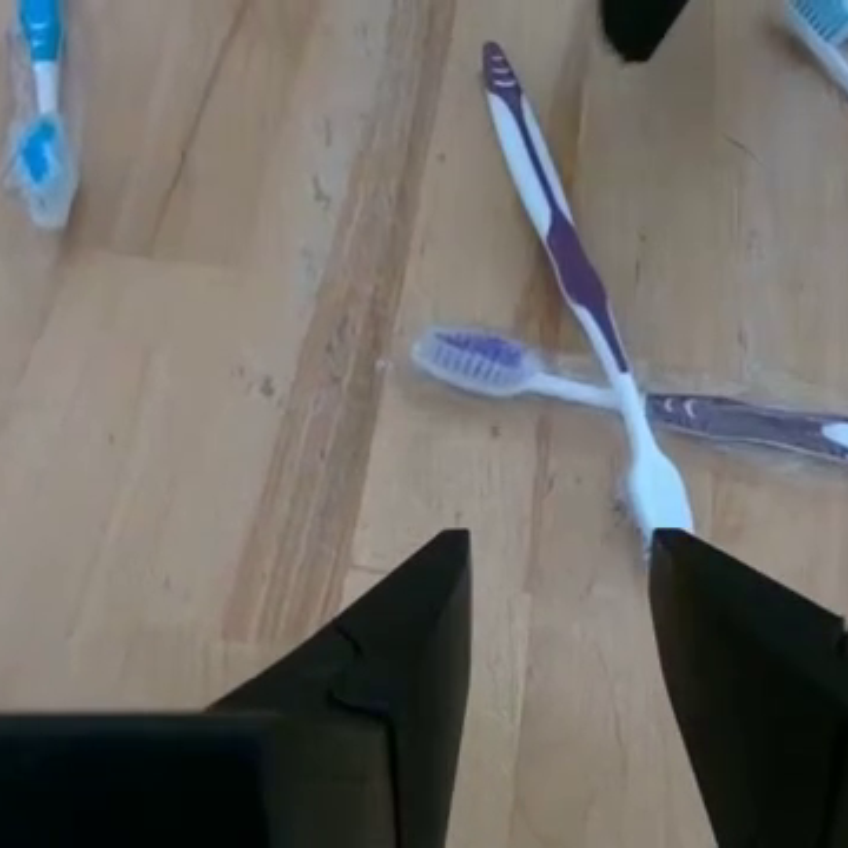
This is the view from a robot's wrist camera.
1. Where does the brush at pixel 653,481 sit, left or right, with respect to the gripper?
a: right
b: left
a
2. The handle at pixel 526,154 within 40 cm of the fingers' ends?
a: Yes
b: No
a
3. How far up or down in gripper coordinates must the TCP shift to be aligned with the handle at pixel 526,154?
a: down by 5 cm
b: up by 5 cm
b
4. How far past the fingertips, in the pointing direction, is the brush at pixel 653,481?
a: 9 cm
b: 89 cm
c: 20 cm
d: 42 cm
a
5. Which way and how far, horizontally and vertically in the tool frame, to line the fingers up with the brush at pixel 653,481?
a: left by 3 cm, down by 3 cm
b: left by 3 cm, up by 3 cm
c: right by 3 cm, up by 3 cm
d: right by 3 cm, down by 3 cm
d
